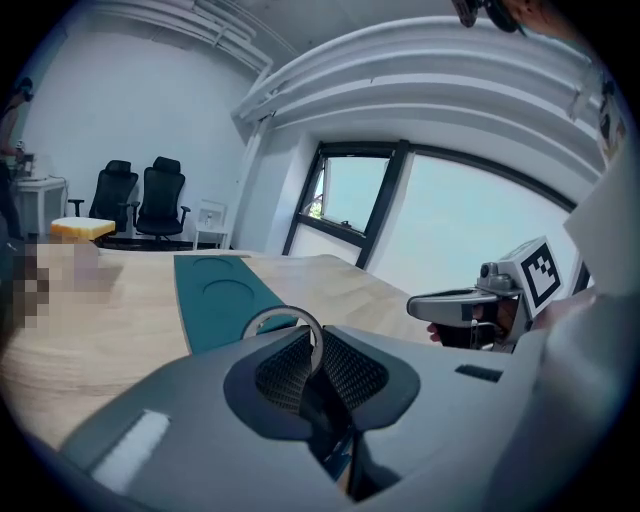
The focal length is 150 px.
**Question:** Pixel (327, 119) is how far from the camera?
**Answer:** Roughly 113.9 cm.

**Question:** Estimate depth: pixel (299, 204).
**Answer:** It's 167.9 cm away.

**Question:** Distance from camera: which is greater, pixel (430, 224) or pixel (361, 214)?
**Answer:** Pixel (361, 214).

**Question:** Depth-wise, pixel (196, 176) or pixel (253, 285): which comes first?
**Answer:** Pixel (253, 285) is the nearer one.

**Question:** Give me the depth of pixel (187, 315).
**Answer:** 14.2 cm.

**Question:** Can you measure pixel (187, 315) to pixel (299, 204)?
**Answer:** 166.7 cm

